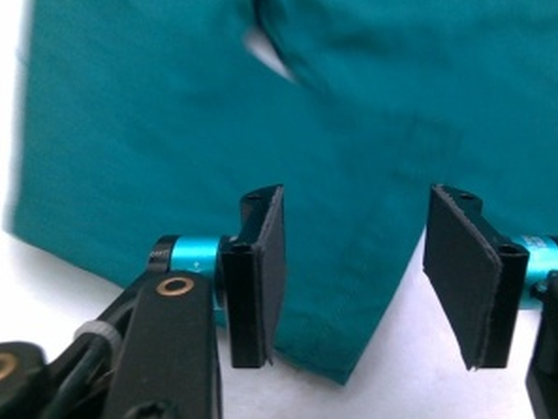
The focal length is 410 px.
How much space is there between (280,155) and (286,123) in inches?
0.62

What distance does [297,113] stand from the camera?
0.560 feet

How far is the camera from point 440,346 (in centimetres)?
12.3

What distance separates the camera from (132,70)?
18.2 centimetres

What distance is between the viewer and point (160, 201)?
5.99 inches

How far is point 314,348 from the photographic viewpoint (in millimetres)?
123

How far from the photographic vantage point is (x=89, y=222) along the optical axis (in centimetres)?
14.6

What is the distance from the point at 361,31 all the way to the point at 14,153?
15.8 cm

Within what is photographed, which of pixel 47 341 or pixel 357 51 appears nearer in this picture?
pixel 47 341

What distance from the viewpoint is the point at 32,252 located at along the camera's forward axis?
152 mm

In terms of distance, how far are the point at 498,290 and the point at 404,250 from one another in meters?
0.068

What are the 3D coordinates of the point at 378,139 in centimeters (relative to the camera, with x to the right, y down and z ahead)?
(4.1, -2.8, 16.3)

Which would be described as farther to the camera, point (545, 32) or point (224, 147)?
point (545, 32)

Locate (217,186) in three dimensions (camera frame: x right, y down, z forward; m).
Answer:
(-0.023, -0.008, 0.157)

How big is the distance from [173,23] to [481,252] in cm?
17.4

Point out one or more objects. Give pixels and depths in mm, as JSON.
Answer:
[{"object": "cuff", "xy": [337, 299], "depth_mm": 130}]

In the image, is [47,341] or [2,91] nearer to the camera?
[47,341]

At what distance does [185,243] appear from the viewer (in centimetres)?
8.8
